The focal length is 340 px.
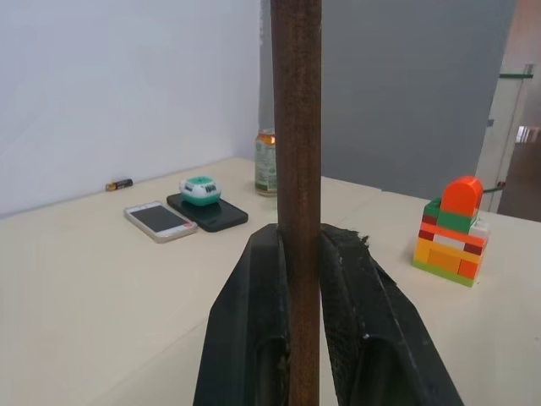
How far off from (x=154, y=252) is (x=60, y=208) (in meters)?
0.231

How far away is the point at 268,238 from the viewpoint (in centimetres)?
8.7

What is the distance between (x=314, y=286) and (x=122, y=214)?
1.580 feet

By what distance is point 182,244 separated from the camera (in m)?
0.432

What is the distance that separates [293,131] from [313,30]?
2.4 cm

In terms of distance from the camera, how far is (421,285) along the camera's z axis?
1.160ft

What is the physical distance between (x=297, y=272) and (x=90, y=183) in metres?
0.586

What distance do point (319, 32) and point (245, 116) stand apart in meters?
0.802

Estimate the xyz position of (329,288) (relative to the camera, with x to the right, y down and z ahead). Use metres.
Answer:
(0.014, 0.020, 0.081)

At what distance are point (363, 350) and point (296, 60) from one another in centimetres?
6.5

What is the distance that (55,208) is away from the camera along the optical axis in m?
0.527

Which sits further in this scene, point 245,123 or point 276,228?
point 245,123

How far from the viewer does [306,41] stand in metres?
0.079

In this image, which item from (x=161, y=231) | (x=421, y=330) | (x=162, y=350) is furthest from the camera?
(x=161, y=231)

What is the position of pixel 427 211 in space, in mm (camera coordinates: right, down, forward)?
(171, 6, 365)

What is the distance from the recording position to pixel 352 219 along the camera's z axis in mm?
521

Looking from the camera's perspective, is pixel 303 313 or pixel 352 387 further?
pixel 303 313

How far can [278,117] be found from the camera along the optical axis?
0.086 meters

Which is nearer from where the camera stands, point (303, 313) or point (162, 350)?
point (303, 313)

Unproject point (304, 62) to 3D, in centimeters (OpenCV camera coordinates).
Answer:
(0.8, -3.4, 8.0)

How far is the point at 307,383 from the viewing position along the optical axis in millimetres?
105

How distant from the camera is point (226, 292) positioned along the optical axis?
0.238 feet

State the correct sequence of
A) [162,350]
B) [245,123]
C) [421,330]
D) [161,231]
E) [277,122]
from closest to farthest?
[421,330] < [277,122] < [162,350] < [161,231] < [245,123]
